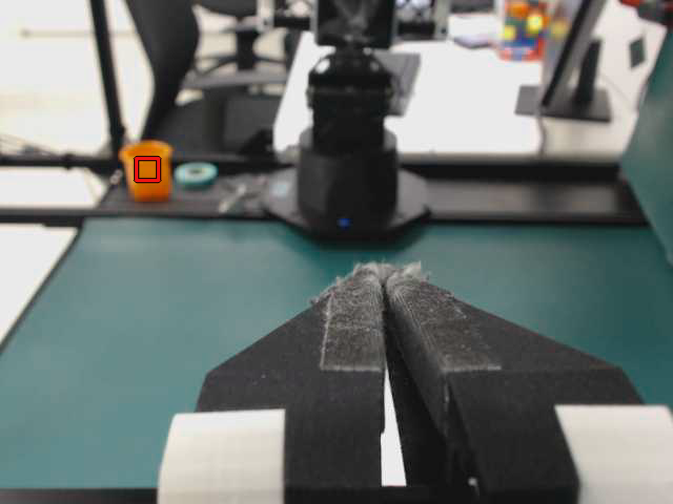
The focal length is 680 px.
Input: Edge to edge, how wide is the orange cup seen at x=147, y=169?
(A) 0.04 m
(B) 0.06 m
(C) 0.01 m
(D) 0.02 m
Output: (B) 0.06 m
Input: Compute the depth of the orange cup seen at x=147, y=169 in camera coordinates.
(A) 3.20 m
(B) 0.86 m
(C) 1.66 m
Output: (B) 0.86 m
